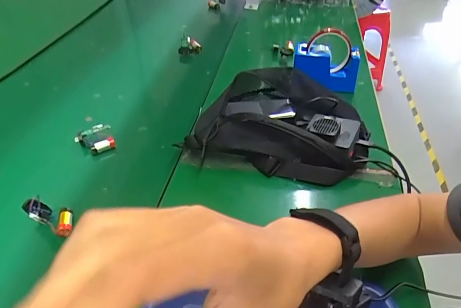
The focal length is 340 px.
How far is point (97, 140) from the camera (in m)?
0.54
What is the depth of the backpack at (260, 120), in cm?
55.1
